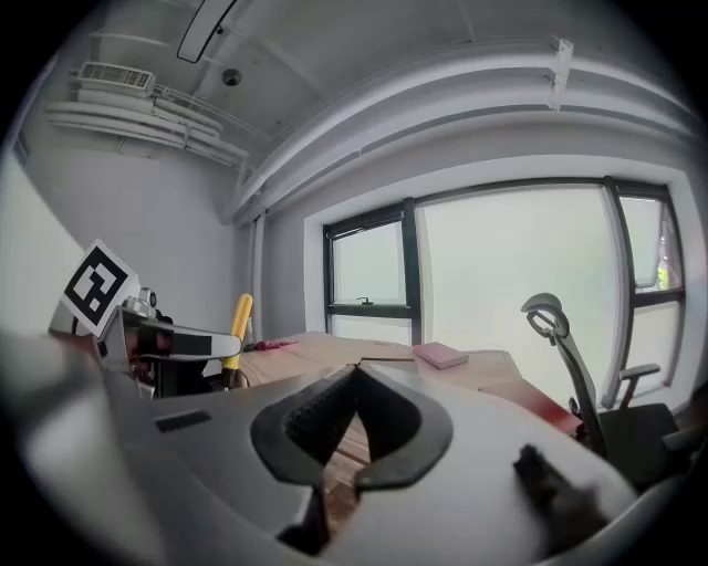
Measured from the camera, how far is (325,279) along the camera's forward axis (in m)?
1.70

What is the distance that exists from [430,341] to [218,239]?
2.53 meters

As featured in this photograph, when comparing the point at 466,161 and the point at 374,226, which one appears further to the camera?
the point at 374,226

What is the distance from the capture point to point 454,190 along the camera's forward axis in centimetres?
105.8

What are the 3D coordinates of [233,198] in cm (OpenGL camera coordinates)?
(-126.4, 86.0, -138.3)

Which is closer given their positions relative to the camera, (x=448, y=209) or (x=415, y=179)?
(x=415, y=179)

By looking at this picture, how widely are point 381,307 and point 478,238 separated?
92.4 centimetres

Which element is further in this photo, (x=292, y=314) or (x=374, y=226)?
(x=292, y=314)

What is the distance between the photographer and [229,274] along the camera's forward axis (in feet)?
5.87

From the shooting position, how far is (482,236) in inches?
39.63

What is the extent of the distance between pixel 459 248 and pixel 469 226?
0.18m

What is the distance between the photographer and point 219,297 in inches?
65.46

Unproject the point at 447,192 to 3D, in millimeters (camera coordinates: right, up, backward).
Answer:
(685, 676, -1089)

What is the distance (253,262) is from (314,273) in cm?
80.0

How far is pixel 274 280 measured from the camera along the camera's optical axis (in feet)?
5.92

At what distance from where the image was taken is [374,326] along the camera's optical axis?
1457mm

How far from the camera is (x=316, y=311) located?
1595 mm

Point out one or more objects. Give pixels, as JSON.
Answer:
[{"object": "chair", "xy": [550, 323]}]
